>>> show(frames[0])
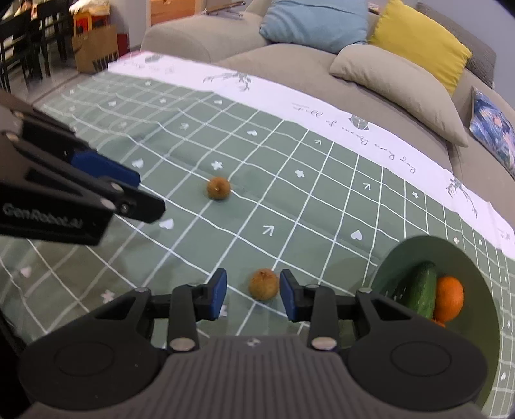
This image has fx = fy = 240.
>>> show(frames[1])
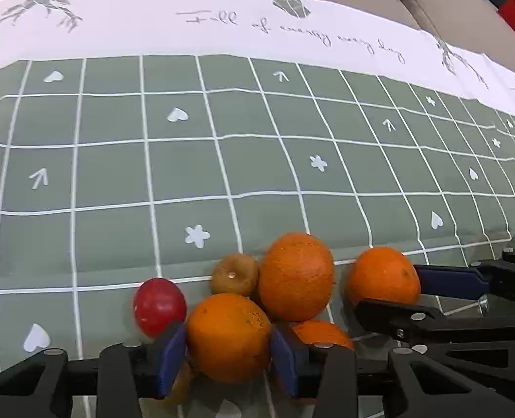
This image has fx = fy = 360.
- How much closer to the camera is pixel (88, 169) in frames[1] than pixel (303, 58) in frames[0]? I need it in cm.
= 42.6
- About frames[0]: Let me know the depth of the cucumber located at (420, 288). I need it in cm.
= 17.6
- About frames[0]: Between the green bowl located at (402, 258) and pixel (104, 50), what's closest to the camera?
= green bowl located at (402, 258)
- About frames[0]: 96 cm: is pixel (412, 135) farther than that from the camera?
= no
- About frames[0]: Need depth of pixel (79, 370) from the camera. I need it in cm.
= 3.6
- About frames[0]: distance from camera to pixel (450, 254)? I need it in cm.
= 18.0
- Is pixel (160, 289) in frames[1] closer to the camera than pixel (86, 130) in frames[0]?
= yes
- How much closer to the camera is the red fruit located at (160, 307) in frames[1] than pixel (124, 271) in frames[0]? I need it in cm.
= 4.2
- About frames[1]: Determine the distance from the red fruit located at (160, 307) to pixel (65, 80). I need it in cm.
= 19.5
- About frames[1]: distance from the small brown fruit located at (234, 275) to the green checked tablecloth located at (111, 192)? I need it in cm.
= 9.0
